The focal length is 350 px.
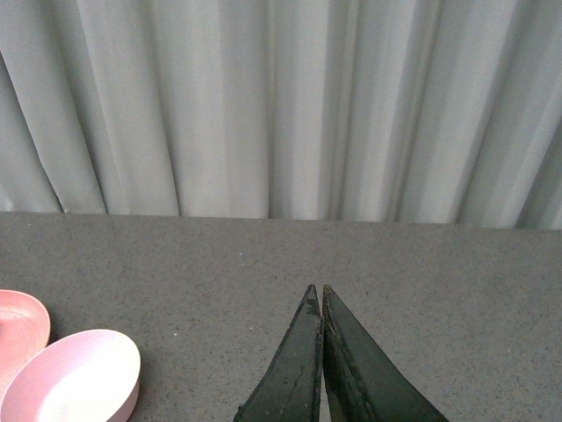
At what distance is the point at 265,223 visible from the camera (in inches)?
25.99

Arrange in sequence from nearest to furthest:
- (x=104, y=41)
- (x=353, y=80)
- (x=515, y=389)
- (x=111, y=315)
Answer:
(x=515, y=389), (x=111, y=315), (x=104, y=41), (x=353, y=80)

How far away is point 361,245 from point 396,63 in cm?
29.7

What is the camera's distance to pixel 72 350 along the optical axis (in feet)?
1.196

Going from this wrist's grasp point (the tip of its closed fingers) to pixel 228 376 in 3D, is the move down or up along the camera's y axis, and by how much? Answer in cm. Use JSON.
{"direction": "down", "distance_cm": 15.7}

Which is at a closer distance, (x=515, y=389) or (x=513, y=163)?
(x=515, y=389)

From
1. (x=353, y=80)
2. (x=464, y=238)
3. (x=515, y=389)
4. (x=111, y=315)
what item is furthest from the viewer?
(x=464, y=238)

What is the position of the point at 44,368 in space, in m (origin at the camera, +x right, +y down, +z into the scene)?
(-0.239, 0.154, 0.348)

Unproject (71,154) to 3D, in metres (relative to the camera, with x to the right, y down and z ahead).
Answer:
(-0.360, -0.105, 0.595)

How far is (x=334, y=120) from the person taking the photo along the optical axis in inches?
23.41

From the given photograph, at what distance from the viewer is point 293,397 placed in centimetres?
6.1

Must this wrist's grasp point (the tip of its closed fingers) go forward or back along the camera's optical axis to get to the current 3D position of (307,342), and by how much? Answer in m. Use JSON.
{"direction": "back", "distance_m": 0.025}

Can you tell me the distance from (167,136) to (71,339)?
0.363 meters

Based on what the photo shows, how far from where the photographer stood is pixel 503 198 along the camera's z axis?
65.6 cm

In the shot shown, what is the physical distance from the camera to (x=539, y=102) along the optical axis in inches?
21.89

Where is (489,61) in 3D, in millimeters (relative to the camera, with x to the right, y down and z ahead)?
(315, -234, 525)

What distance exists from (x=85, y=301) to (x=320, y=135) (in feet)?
1.436

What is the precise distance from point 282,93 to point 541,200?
0.535 m

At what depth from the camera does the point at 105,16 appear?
478 millimetres

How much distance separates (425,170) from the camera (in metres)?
0.661

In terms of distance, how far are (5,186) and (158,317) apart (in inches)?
17.02

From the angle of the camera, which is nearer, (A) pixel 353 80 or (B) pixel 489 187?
(A) pixel 353 80

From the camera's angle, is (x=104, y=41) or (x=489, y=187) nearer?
(x=104, y=41)

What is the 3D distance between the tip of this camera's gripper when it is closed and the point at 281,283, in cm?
42.5

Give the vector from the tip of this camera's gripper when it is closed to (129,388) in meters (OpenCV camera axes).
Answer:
(-0.165, 0.157, 0.259)

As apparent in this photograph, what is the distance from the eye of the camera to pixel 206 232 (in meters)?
0.630

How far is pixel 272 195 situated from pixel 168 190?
0.197m
